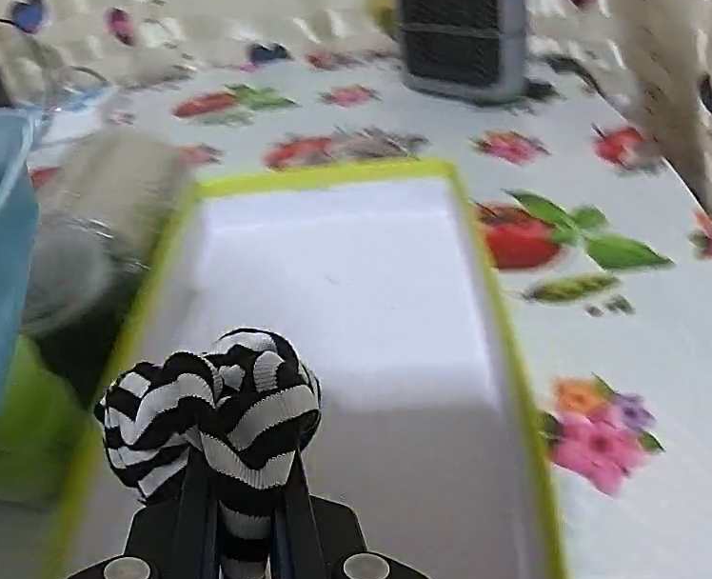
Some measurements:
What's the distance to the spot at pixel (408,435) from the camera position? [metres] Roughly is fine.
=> 0.22 metres.
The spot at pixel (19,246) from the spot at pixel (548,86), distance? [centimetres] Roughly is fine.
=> 50 centimetres.
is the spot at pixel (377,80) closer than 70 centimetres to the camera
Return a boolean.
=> True
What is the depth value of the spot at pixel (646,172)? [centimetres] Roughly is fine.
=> 36 centimetres.
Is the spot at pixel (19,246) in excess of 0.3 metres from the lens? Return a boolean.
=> False
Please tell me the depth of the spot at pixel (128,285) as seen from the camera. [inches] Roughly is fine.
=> 10 inches.
